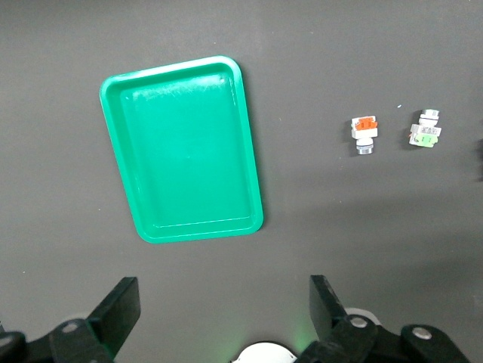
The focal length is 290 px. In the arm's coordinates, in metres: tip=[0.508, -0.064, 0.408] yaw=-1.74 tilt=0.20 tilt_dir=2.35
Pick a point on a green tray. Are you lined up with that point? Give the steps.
Green tray: pixel (176, 117)
Going straight down, the gripper lands at: (263, 163)
Gap right in the picture: about -0.163 m
Gap up in the picture: about 0.089 m
Picture right, in the arm's axes = (cos(yaw), sin(yaw)) = (cos(-1.74), sin(-1.74)) = (-0.168, -0.986)
Picture up, in the arm's axes = (-sin(yaw), cos(yaw)) = (0.986, -0.168)
Move = gap right * picture right + gap up * picture up = -0.163 * (-0.168, -0.986) + 0.089 * (0.986, -0.168) = (0.115, 0.146) m
New position = tip + move = (0.508, -0.064) + (0.115, 0.146) = (0.623, 0.082) m
Length of the move = sqrt(0.115^2 + 0.146^2) = 0.186 m
Lined up (within 0.02 m)? 0.186 >= 0.02, so no
